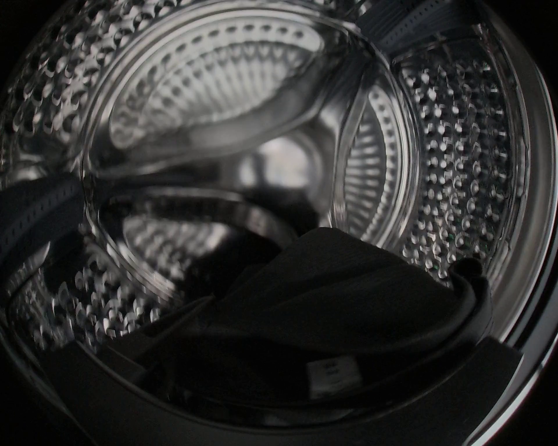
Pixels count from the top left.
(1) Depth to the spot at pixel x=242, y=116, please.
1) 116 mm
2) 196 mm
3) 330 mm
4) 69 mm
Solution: 1) 116 mm
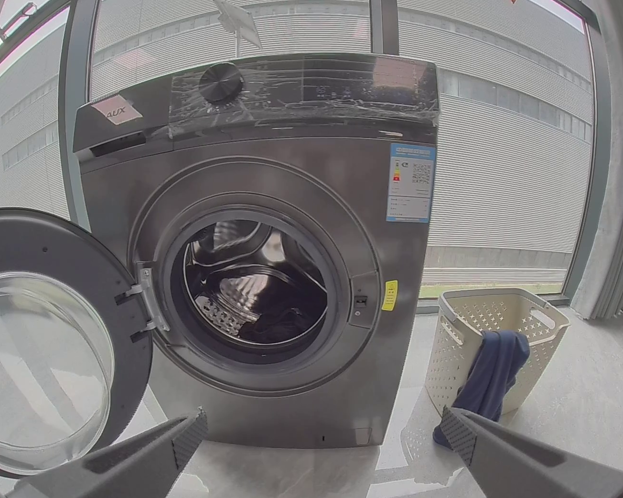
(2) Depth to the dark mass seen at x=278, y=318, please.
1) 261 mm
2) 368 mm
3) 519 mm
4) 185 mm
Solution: 3) 519 mm
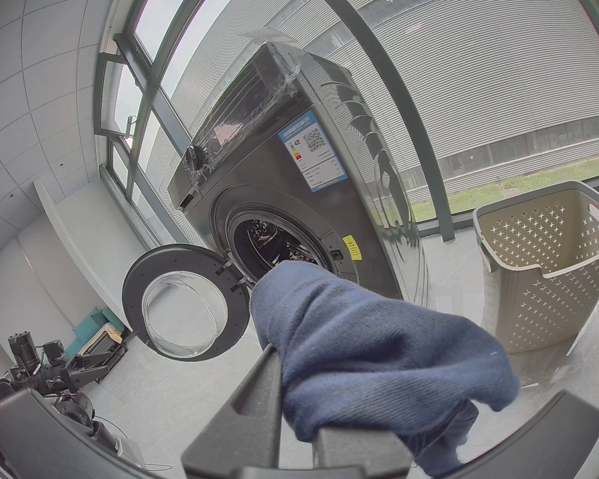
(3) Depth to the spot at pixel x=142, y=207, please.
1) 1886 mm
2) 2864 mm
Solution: 2) 2864 mm
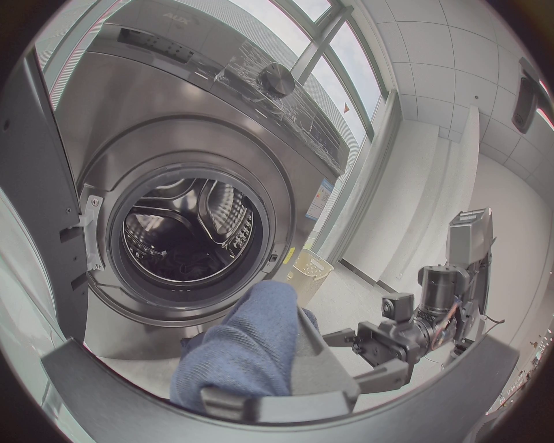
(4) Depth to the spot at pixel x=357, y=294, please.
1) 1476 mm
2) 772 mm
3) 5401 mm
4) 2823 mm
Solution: 1) 1476 mm
